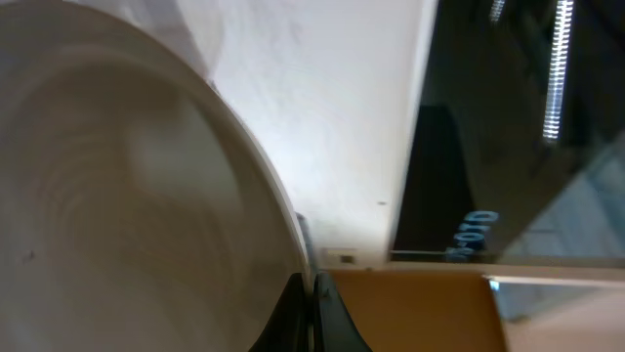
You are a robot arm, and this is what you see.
What is the true 3D distance from the point at (227, 58) to the point at (336, 79)? (in centimetres) No need to be exact.
=> About 19 cm
Which is further into the scene, the point at (458, 171) or the point at (250, 42)?
=> The point at (458, 171)
Depth reading at the point at (351, 242)? (in centimetres) No need to be exact.
=> About 113 cm
how far past the point at (313, 16) is the point at (336, 79), depth-wise
(in centimetres) No need to be exact.
=> About 9 cm
Measure the point at (351, 242) to the point at (250, 42), straight line. (in centimetres) No need to be exact.
=> About 80 cm
Check: the point at (227, 58) nearer than 79 cm to camera? True or false?
=> True
Along the viewing direction, how far away is the point at (343, 226)? (in centimetres) No need to be exact.
=> About 103 cm
